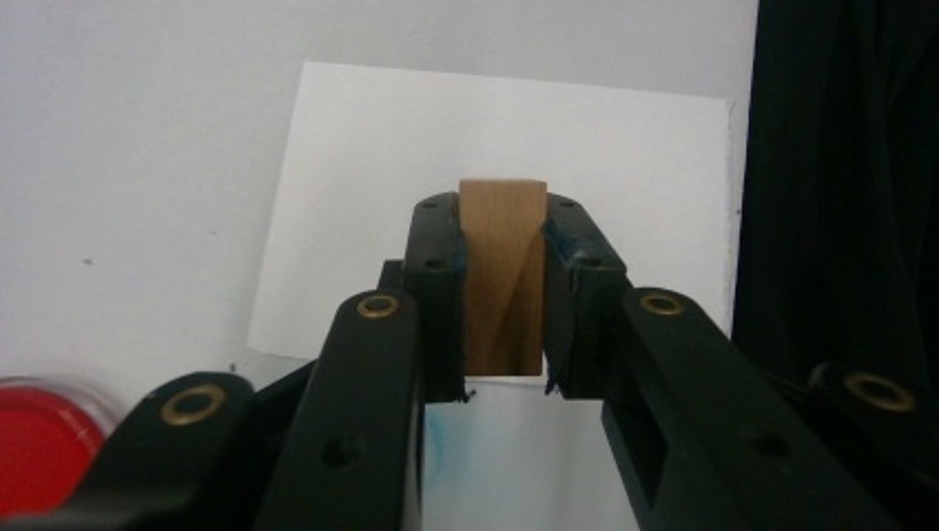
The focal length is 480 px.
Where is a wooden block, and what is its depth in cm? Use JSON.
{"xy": [503, 204], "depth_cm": 9.3}
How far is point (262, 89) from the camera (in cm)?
17.1
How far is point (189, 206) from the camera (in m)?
0.164
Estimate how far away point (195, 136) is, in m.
0.169
